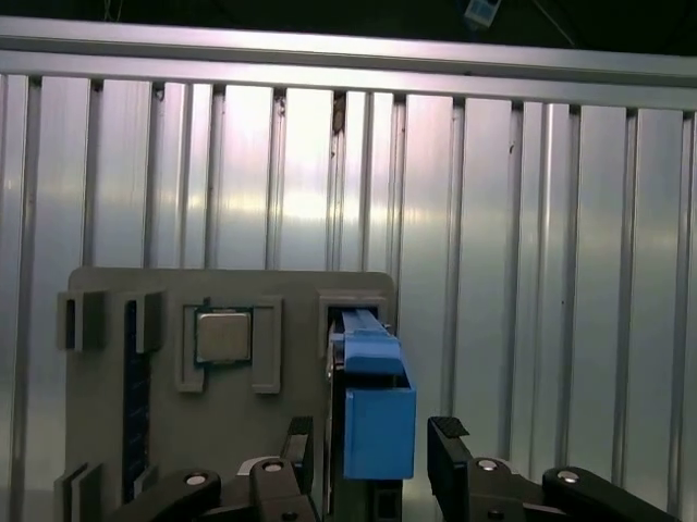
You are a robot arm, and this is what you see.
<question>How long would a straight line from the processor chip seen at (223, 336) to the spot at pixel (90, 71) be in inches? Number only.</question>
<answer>7.7</answer>
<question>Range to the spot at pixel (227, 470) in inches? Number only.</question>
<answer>10.8</answer>
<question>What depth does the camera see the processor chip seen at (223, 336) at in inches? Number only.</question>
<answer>10.5</answer>
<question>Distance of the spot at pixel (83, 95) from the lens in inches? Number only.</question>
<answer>11.1</answer>
